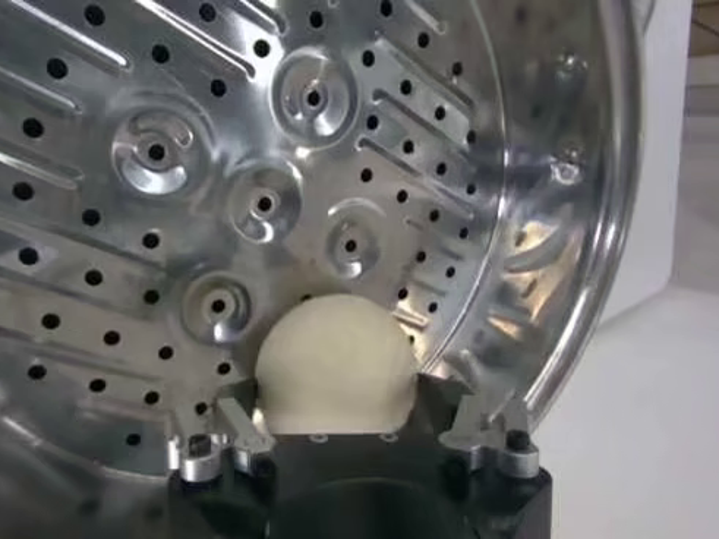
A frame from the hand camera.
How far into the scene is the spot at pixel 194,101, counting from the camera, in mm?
191
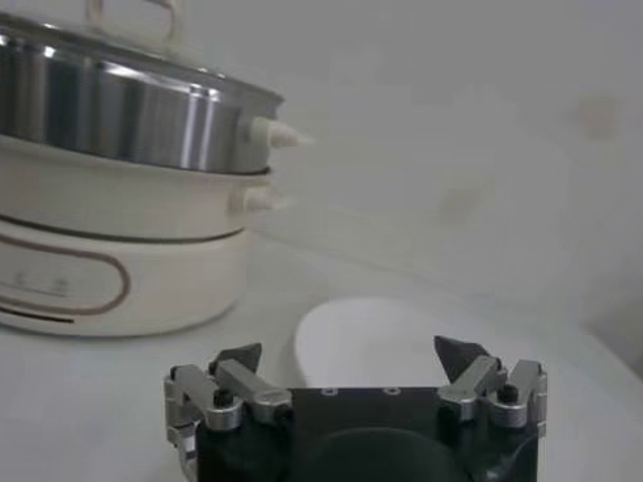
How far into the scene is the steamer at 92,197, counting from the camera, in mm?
311
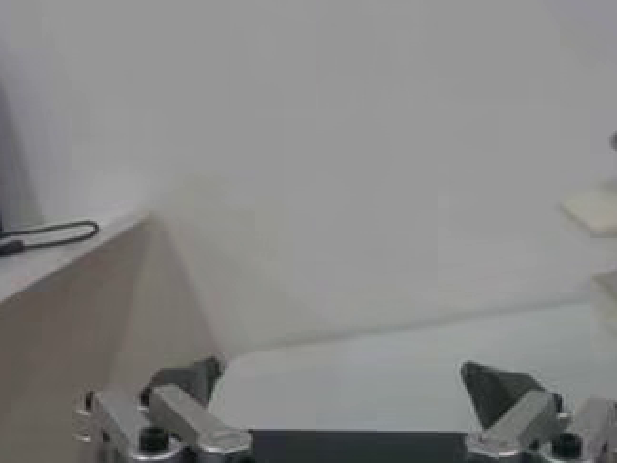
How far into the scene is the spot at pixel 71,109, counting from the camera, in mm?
790
